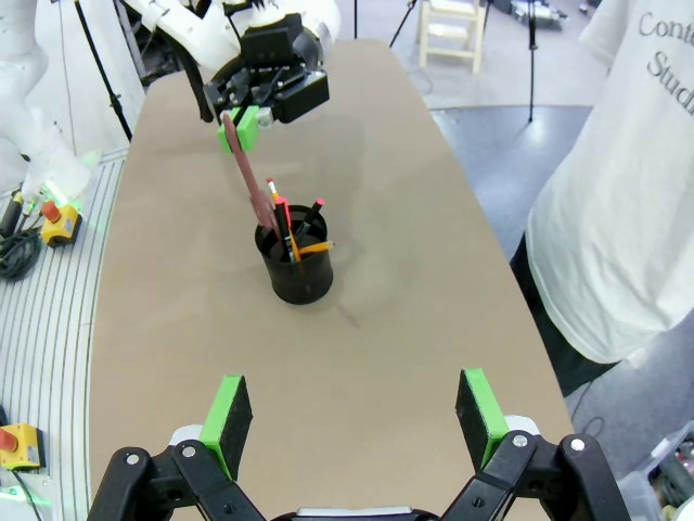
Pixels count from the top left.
(1) Which is farther away in this picture, the surface at <463, 163> or the surface at <169, 128>?
Solution: The surface at <463, 163>
(2) For this image, determine the depth of the surface at <335, 379>. Give it in millimeters.
Solution: ~449 millimeters
(3) Where along the depth axis is the surface at <181, 484>, counting from the camera, in millimeters?
Solution: ~89 millimeters
(4) Tell me the distance between the camera and the surface at <626, 371>. Give it in millimeters.
Solution: ~1274 millimeters
(5) Need to know the nearer one: the surface at <498, 59> or the surface at <439, 138>.
Solution: The surface at <439, 138>
(6) dist the surface at <181, 484> to the surface at <626, 371>, in millimeters?
Solution: ~1703 millimeters
